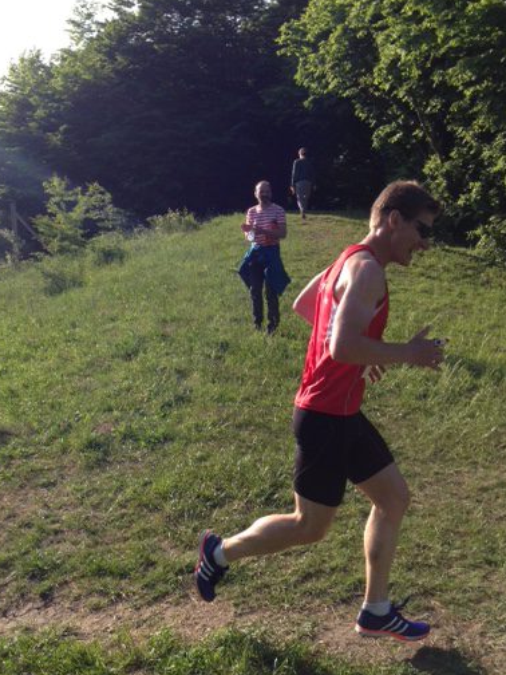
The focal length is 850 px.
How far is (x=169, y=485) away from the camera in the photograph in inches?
229

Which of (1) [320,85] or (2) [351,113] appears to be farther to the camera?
(2) [351,113]

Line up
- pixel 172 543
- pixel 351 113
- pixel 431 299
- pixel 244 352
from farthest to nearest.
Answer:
pixel 351 113 > pixel 431 299 > pixel 244 352 > pixel 172 543

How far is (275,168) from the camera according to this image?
31321 millimetres

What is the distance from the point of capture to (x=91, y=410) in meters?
7.67

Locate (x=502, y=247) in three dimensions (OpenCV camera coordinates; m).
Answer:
(4.22, -1.53, 14.33)

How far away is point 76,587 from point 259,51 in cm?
2926

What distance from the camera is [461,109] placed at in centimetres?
1522

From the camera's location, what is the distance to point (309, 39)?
66.2ft

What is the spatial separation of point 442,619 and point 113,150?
28114 mm

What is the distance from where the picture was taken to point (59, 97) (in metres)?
30.8

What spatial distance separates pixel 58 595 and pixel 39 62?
103ft

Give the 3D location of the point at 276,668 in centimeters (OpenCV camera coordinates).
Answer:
(10, 138, 350)

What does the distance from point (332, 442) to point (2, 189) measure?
1049 inches

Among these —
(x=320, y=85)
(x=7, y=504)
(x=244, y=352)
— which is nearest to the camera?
(x=7, y=504)

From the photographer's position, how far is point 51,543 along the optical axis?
5.31m

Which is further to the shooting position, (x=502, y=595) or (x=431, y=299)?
(x=431, y=299)

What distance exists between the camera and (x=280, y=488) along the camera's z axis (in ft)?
18.6

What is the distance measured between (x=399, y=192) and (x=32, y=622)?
113 inches

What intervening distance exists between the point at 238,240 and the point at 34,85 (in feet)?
59.5

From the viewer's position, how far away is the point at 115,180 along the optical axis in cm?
3065

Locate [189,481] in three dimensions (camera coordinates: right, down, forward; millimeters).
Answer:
(-440, 996, 5854)
